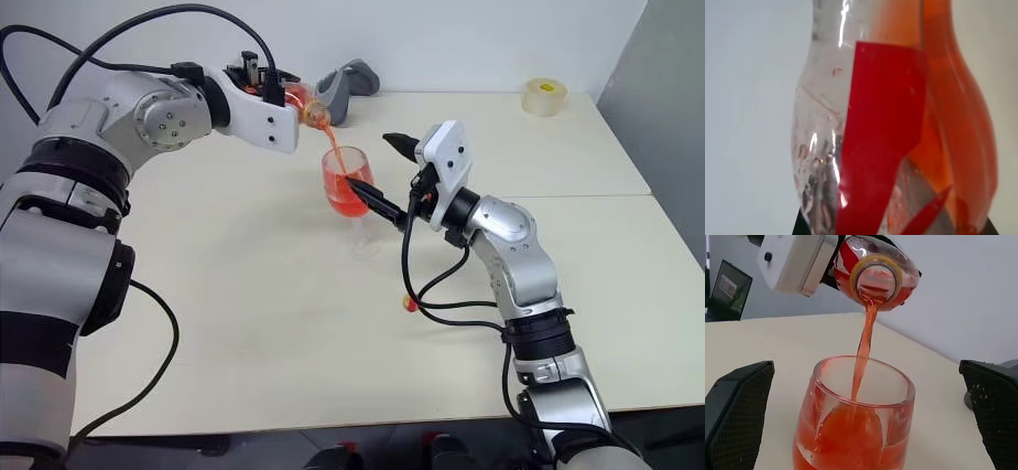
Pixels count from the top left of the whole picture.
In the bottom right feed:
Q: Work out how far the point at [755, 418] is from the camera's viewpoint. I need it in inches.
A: 3.1
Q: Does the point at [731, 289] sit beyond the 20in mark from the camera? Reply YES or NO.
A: YES.
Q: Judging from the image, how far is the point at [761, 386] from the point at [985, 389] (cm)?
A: 7.0
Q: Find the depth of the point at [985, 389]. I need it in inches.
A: 3.5
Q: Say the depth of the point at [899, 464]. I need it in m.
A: 0.186
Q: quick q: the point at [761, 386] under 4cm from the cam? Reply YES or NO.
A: NO.
